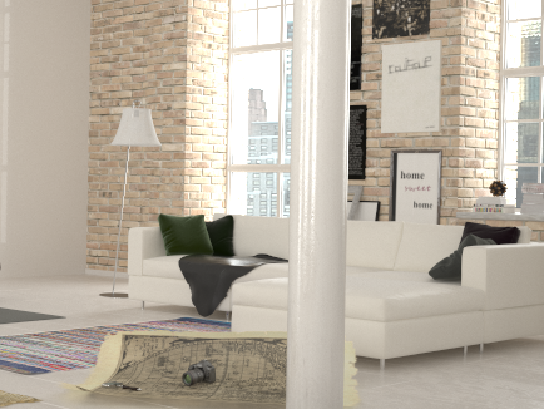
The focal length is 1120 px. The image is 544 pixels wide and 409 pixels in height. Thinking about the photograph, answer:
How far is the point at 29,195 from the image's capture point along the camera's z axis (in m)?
12.1

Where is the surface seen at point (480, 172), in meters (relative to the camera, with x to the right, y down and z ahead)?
(1.78, -0.28, 9.93)

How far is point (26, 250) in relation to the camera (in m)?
12.1

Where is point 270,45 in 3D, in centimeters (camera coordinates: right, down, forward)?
(-3, -167, 1183)

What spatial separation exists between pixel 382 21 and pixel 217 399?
5.69 meters

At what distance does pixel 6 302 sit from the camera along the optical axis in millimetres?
9336

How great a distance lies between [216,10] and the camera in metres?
12.0

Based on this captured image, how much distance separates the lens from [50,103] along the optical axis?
12.3m

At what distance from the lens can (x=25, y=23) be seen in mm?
11974

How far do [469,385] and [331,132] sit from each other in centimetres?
201

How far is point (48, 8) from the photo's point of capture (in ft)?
40.1

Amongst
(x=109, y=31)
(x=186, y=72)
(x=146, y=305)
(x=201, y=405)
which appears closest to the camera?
(x=201, y=405)

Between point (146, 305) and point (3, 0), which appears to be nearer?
point (146, 305)

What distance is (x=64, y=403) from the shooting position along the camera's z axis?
5.10 meters

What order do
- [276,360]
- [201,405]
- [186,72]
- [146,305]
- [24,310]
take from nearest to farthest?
[201,405] < [276,360] < [24,310] < [146,305] < [186,72]

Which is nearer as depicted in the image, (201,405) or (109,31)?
(201,405)

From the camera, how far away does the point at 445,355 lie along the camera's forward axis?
708cm

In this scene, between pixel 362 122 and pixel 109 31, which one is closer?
pixel 362 122

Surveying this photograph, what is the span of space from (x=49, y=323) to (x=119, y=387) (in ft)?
8.83

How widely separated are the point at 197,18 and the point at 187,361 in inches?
254

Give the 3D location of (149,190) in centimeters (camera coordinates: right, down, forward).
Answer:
(-133, -16, 1205)

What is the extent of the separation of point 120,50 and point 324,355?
828cm

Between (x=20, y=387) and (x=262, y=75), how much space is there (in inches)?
274
